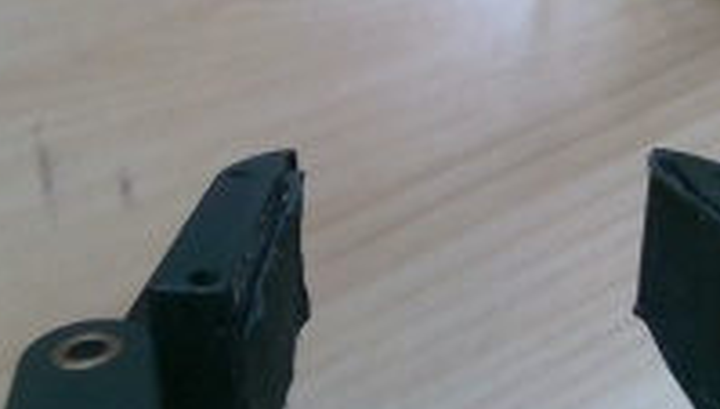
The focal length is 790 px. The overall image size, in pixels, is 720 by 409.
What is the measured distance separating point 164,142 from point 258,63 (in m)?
0.042

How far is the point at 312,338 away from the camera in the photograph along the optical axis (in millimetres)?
191

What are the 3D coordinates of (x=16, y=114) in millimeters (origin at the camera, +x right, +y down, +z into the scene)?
(-108, -29, 250)

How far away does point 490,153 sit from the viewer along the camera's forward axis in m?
0.222

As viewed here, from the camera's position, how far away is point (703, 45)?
0.797 ft

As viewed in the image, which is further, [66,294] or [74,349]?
[66,294]

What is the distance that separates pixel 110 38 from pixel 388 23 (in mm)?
95

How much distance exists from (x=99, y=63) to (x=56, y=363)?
0.690 feet

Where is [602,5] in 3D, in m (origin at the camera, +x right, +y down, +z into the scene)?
(0.082, -0.067, 0.258)

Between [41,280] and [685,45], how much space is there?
0.202 metres

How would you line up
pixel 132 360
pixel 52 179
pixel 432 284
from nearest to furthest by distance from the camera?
pixel 132 360 → pixel 432 284 → pixel 52 179

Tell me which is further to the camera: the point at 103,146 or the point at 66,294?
the point at 103,146

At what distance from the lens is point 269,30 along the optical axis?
0.264m

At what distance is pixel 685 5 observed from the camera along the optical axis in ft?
0.836

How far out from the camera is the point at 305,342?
19.1cm

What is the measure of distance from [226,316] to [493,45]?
0.645ft

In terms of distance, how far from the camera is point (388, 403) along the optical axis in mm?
179

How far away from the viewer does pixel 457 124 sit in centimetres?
23.1

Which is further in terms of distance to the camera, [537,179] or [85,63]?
[85,63]

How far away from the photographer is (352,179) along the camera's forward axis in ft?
0.725

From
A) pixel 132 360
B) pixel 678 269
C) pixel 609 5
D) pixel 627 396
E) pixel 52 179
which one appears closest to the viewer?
pixel 132 360

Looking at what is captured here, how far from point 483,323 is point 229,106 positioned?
106 millimetres

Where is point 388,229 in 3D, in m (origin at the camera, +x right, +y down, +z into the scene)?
(0.008, 0.007, 0.209)
